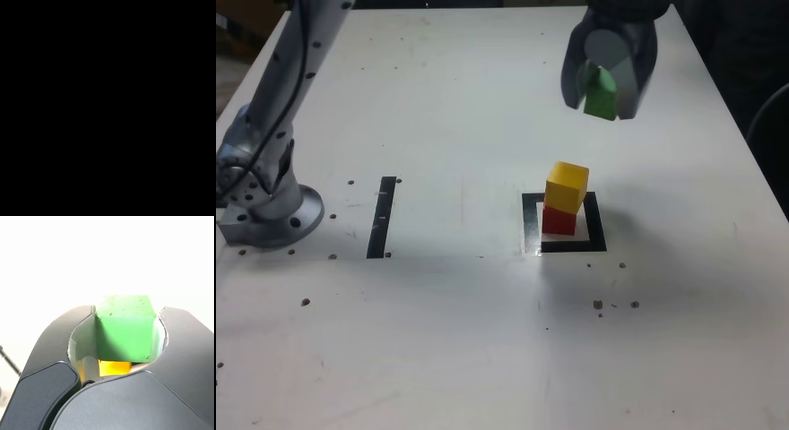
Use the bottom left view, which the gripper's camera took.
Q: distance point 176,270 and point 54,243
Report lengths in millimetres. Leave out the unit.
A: 173
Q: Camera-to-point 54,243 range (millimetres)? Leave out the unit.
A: 242
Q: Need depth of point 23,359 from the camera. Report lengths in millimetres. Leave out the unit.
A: 348
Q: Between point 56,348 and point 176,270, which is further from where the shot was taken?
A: point 176,270
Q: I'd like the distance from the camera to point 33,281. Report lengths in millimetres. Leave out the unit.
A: 270
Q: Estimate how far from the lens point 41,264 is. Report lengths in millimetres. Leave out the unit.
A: 257
